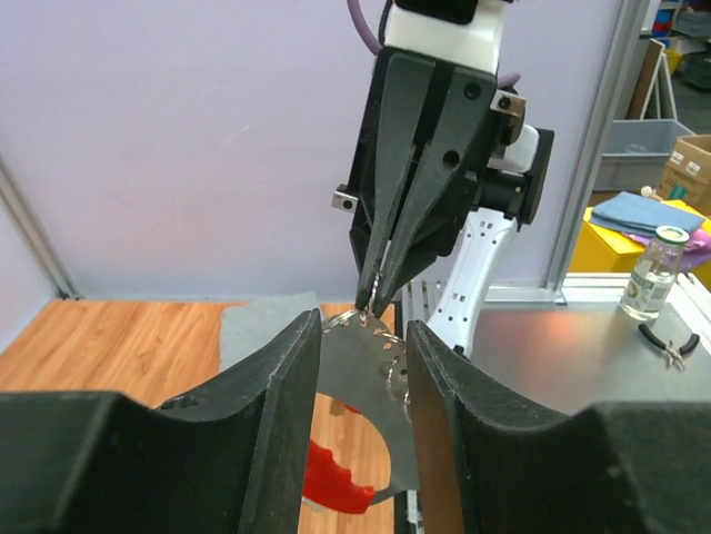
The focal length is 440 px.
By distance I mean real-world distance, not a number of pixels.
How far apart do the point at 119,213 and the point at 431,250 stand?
2.520ft

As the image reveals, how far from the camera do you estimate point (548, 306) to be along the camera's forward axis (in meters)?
0.823

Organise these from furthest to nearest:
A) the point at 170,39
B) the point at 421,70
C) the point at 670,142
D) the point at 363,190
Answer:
the point at 670,142 > the point at 170,39 > the point at 363,190 > the point at 421,70

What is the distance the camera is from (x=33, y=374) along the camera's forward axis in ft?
2.401

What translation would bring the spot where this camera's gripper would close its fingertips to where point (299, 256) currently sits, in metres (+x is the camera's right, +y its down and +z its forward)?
(-0.124, -0.047, 0.713)

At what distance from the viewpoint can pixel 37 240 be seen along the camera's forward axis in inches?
33.31

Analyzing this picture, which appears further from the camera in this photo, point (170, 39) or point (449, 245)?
point (170, 39)

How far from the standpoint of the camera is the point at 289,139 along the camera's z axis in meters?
0.723

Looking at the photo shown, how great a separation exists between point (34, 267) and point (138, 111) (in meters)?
0.418

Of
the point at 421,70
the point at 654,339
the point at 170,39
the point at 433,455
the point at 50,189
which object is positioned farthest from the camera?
the point at 50,189

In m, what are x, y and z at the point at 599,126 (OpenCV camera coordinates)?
(0.369, -0.225, 0.669)

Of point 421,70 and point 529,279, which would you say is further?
point 529,279

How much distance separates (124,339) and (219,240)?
0.815 ft

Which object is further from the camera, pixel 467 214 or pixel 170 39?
pixel 170 39

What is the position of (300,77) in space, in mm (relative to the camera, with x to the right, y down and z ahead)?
(-95, -297, 663)

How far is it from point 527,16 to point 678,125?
197.1 cm

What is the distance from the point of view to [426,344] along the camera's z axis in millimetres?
114

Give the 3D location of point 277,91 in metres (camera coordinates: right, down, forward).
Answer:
(-0.134, -0.280, 0.677)

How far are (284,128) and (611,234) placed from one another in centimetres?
96.3

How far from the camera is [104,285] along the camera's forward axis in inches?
36.54

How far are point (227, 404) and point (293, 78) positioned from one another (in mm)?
678

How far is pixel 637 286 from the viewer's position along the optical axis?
0.759 m

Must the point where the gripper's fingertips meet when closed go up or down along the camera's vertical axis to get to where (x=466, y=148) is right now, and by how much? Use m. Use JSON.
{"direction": "up", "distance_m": 0.076}

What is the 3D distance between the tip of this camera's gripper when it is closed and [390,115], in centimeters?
11.0

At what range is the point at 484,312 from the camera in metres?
0.818

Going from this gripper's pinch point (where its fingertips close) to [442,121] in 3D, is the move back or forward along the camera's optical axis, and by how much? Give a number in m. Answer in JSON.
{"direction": "forward", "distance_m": 0.055}

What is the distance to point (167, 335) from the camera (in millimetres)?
794
